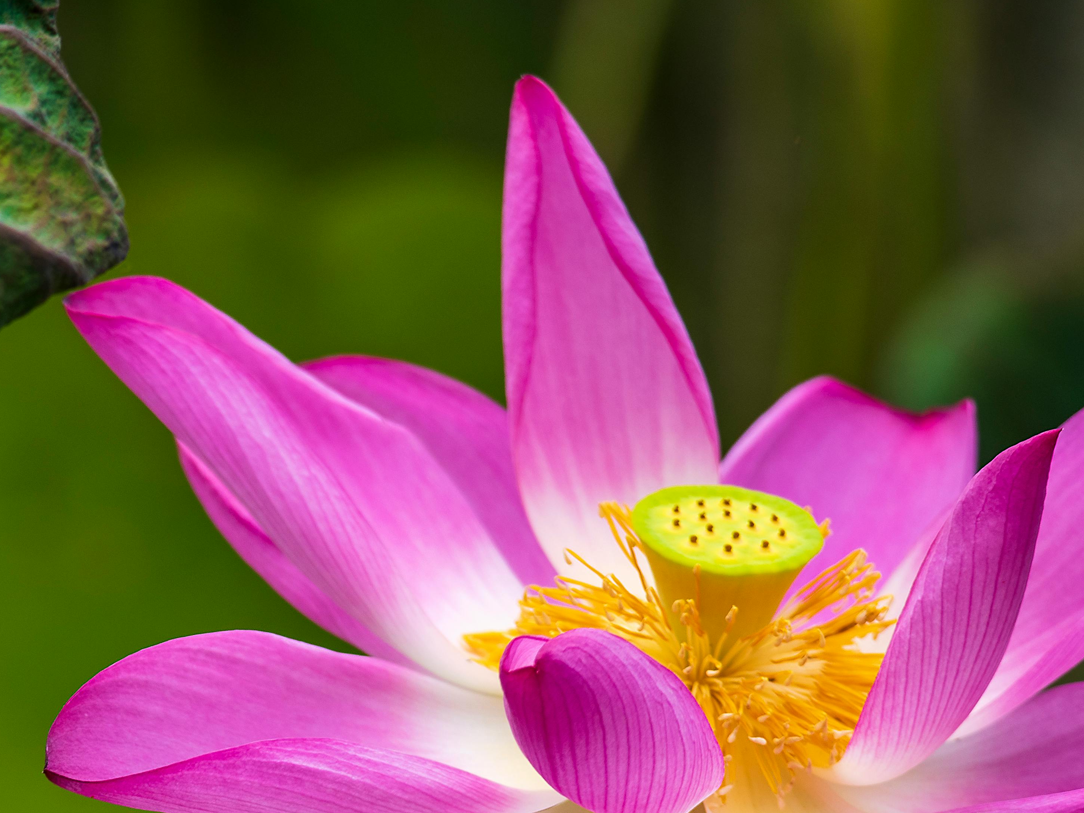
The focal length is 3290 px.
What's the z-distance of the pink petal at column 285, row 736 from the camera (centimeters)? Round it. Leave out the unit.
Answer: 49
